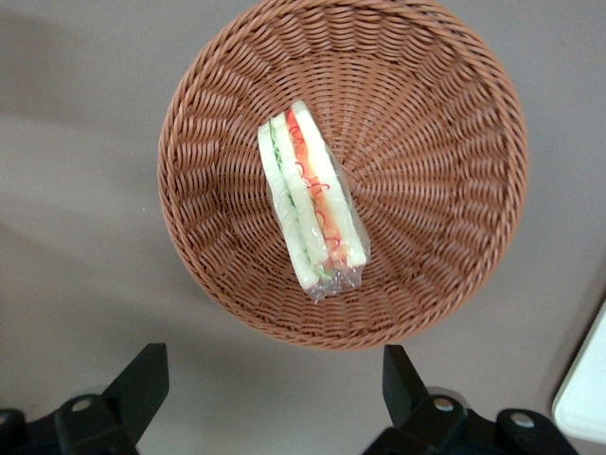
[INFO] fingertip aim correction toward the basket located at (411, 100): 10.3 cm right and 13.8 cm up
[INFO] forward gap from the jaw tips along the tool axis to the basket located at (411, 100): 17.1 cm
